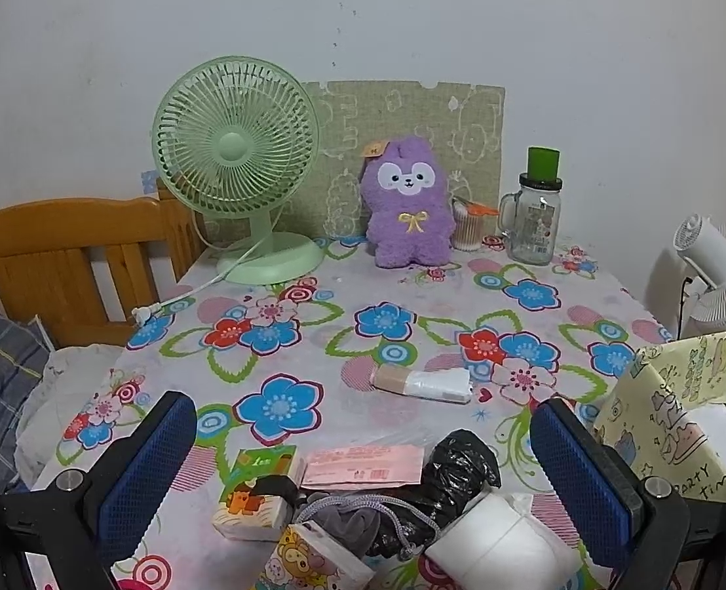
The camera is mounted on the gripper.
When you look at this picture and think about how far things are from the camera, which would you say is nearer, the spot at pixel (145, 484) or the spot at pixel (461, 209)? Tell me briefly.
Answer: The spot at pixel (145, 484) sits closer.
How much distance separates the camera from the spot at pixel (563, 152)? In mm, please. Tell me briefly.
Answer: Looks like 678 mm.
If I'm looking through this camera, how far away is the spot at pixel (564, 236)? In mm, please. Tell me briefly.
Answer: 739 mm or so.
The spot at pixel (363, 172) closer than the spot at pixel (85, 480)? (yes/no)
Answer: no
